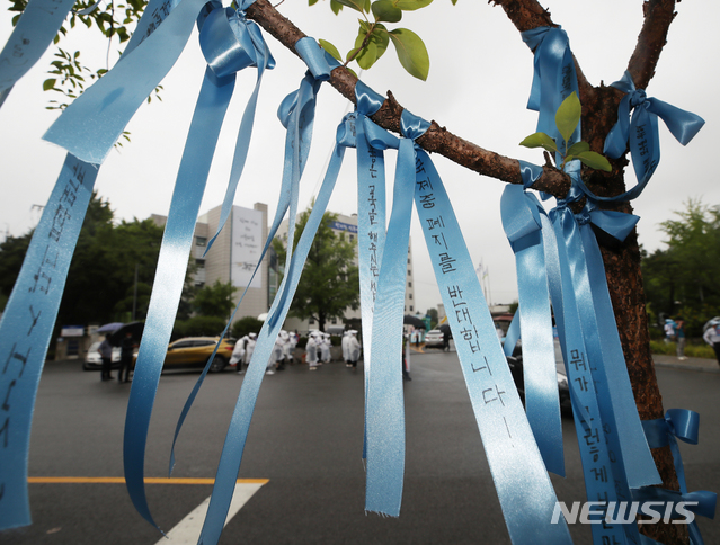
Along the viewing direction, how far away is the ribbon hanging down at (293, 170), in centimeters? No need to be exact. Approx. 51 cm.
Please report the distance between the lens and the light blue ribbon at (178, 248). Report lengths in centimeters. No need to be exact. Approx. 44 cm.
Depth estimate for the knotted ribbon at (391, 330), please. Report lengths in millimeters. Approx. 476 mm.
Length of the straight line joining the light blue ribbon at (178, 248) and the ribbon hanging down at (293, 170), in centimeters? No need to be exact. Approx. 15 cm.
